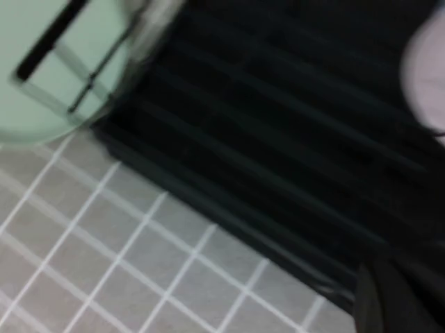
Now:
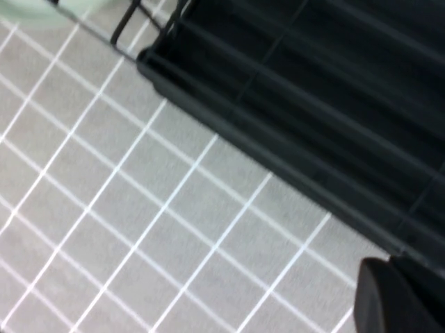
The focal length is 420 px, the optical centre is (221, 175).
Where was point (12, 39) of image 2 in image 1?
out of view
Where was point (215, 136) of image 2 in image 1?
[165, 192]
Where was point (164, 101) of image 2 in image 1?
[117, 163]
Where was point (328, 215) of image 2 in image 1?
[267, 261]
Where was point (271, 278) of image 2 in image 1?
[218, 322]
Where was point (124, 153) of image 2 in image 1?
[79, 211]
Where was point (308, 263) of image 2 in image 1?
[250, 306]
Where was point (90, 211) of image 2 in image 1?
[44, 267]
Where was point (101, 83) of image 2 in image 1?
[57, 147]
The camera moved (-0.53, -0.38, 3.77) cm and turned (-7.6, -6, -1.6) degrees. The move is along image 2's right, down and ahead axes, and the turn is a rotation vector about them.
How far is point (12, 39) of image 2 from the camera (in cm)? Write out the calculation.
Same point in image 1: out of view, so can't triangulate
Depth by eye ≈ 34.7 cm
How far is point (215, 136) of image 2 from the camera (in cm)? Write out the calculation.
Same point in image 1: (165, 192)
Lens distortion: small
Corrected for the turn = (165, 192) rotated by (7.6, 6, 1.6) degrees = (210, 135)
Parallax in x = 210 − 215 = -5 px, too small to triangulate
Depth by eye ≈ 31.2 cm
